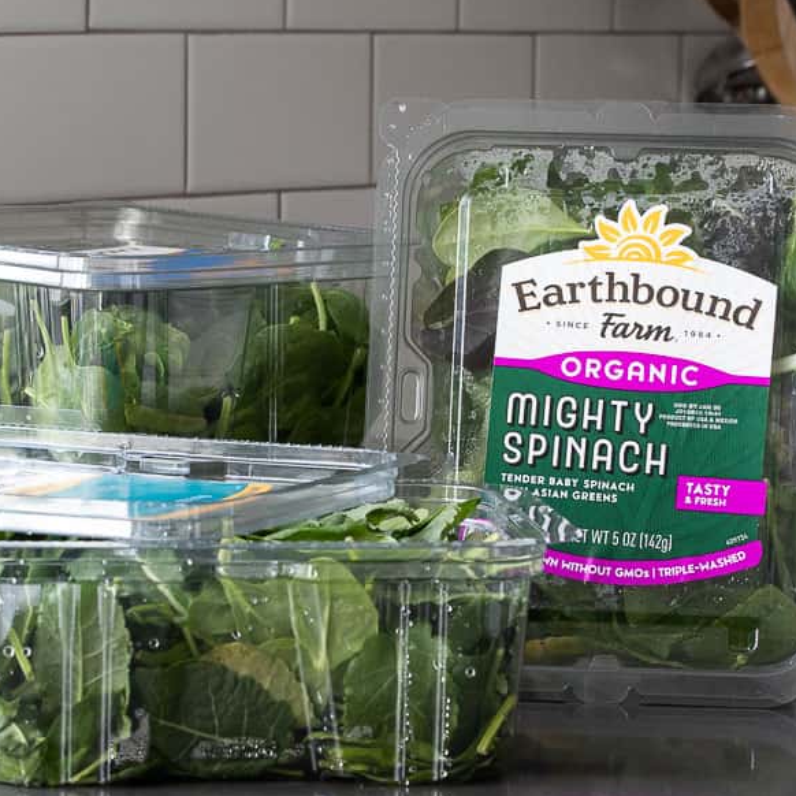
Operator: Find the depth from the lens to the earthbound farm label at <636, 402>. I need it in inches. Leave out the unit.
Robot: 42.6
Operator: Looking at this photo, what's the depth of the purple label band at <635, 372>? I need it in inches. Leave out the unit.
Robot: 42.6
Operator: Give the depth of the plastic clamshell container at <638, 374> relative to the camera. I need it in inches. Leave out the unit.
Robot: 42.6
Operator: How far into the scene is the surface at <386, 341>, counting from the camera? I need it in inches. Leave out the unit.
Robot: 43.9
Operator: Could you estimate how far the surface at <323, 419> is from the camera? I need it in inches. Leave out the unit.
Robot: 46.5
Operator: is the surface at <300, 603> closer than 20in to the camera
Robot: no
